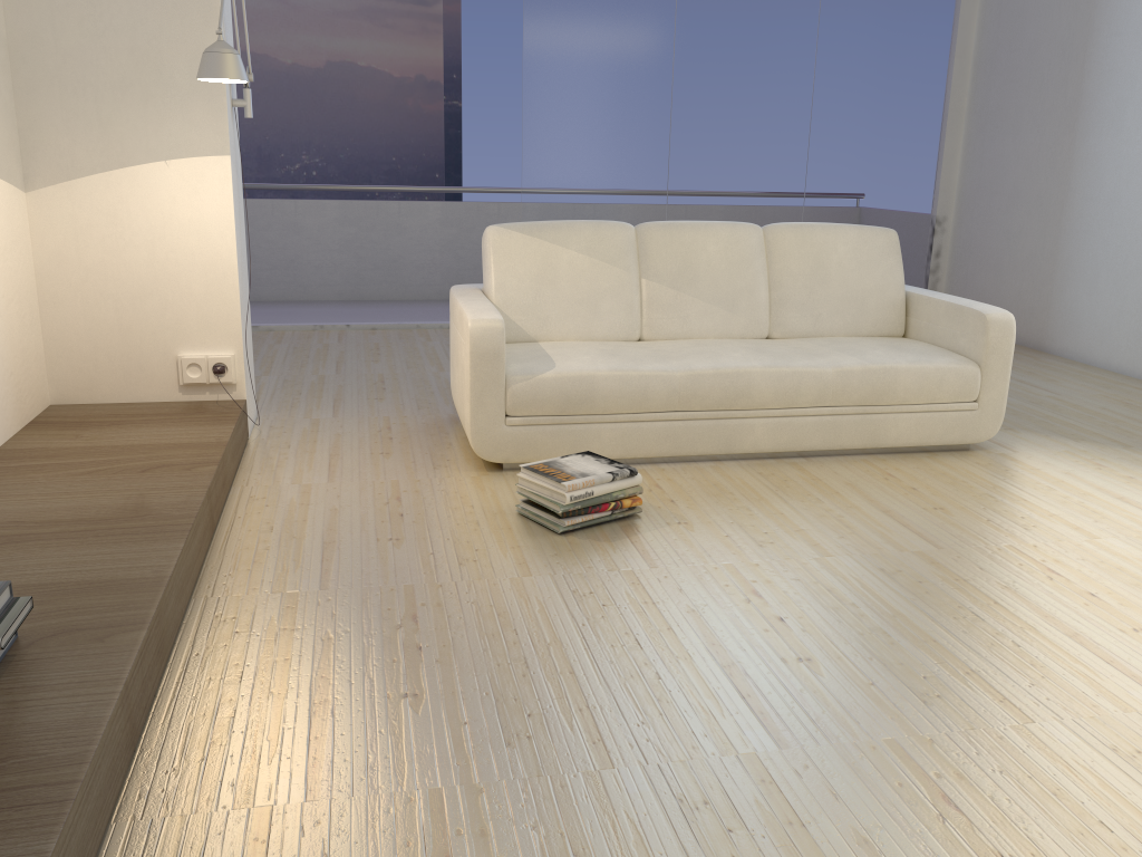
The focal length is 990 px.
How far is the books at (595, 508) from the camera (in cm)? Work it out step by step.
Opposite edges: (559, 517), (642, 499)
Actual size ≈ 27.3 cm
Apparent size = sqrt((642 - 559)^2 + (517 - 499)^2) = 85 px
Depth = focal length * actual size / apparent size = 990 * 27.3 / 85 = 318.0 cm
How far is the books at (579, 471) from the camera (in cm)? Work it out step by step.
Opposite edges: (520, 467), (637, 474)
Actual size ≈ 37.3 cm
Apparent size = sqrt((637 - 520)^2 + (474 - 467)^2) = 117 px
Depth = focal length * actual size / apparent size = 990 * 37.3 / 117 = 315.6 cm
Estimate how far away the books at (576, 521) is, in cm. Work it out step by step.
Opposite edges: (517, 507), (641, 510)
Actual size ≈ 39.9 cm
Apparent size = sqrt((641 - 517)^2 + (510 - 507)^2) = 124 px
Depth = focal length * actual size / apparent size = 990 * 39.9 / 124 = 318.6 cm
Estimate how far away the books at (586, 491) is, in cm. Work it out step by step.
Opposite edges: (517, 483), (640, 484)
Actual size ≈ 39.4 cm
Apparent size = sqrt((640 - 517)^2 + (484 - 483)^2) = 123 px
Depth = focal length * actual size / apparent size = 990 * 39.4 / 123 = 317.1 cm
